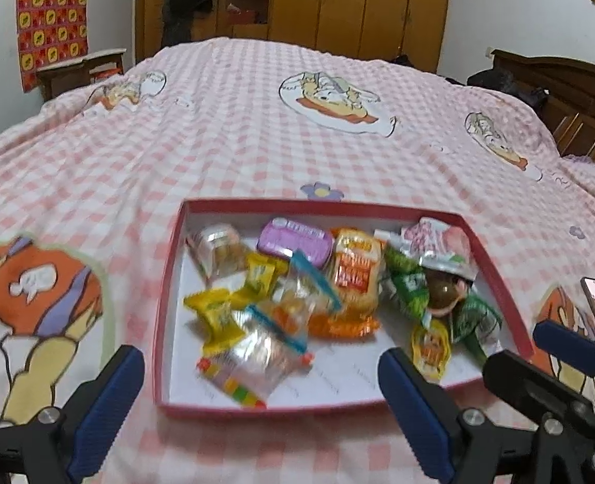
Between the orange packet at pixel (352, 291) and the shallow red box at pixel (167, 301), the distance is 12.8 centimeters.
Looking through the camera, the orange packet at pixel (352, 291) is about 22.2 centimeters away.
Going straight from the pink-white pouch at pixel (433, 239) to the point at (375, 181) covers 16.9 centimeters.
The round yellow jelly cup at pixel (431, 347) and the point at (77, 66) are 212.1 centimeters apart.
